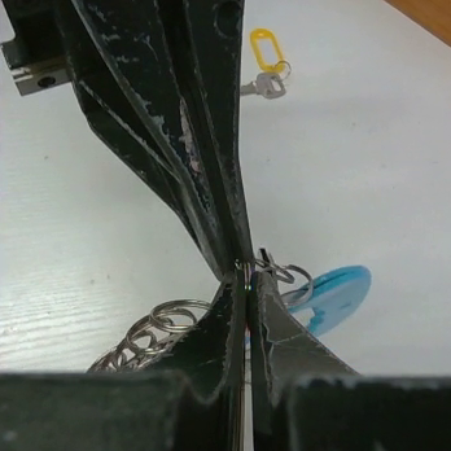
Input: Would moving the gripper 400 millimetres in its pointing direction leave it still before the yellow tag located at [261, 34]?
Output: No.
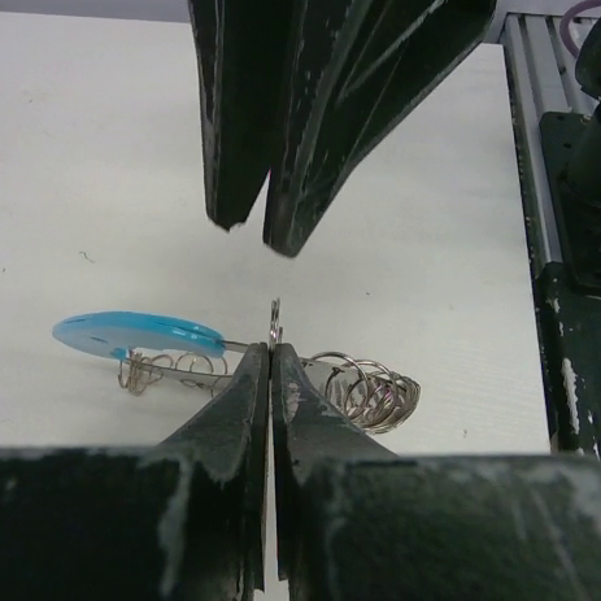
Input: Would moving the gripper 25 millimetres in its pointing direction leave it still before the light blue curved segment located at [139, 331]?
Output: No.
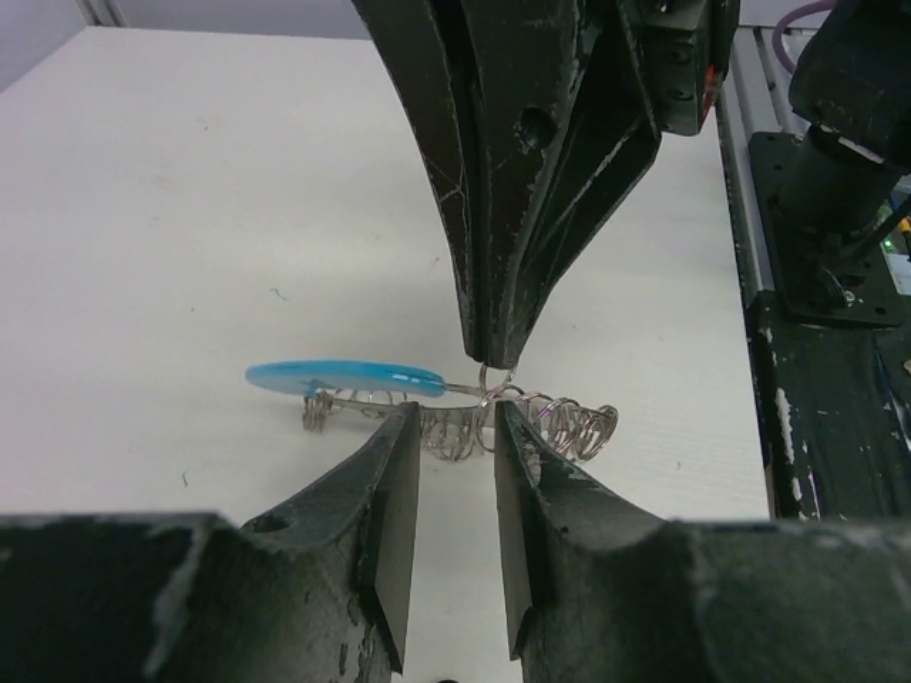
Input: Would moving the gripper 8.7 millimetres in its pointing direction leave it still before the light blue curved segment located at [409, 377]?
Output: Yes.
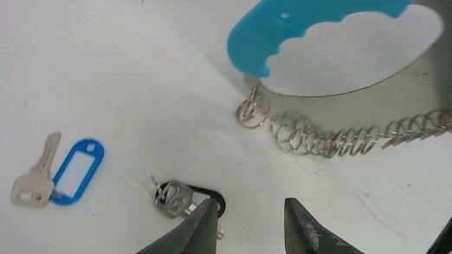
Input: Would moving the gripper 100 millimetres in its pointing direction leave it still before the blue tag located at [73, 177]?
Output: No.
